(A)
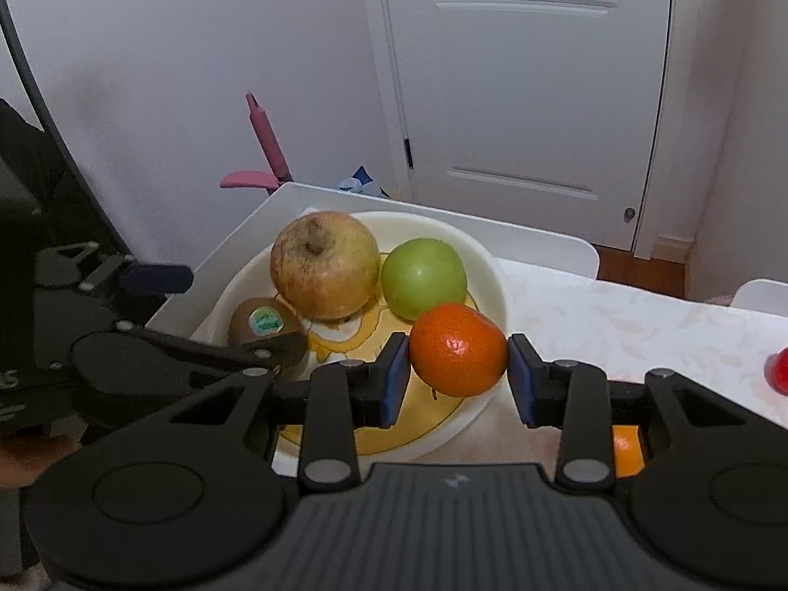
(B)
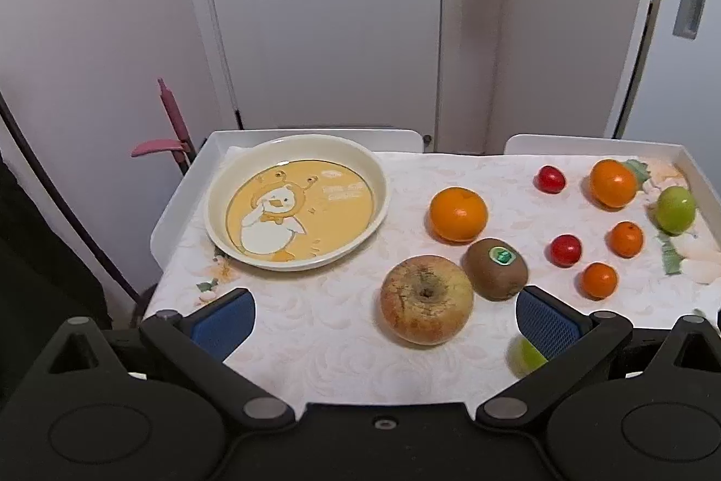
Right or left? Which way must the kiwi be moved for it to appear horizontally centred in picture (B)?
left
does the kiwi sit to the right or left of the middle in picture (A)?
left
